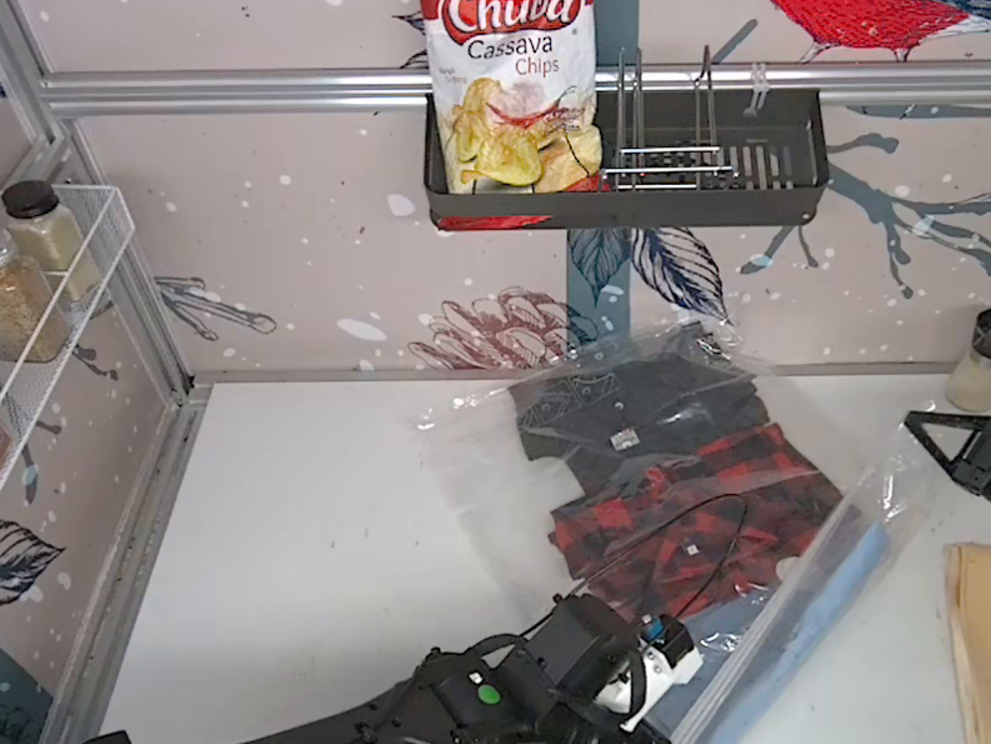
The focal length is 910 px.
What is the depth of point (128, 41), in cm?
92.6
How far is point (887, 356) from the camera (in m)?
1.275
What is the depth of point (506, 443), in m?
1.164
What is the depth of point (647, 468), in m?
1.110
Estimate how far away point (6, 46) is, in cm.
89.9
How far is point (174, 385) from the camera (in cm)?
125.9
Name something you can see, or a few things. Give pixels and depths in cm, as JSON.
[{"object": "red Chuba cassava chips bag", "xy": [509, 13], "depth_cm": 83.0}, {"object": "spice jar black lid", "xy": [26, 199], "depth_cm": 81.5}]
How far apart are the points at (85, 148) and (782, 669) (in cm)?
92.9
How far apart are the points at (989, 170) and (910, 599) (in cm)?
52.1
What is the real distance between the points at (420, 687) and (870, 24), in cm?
81.1
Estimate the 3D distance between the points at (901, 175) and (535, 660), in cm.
78.3
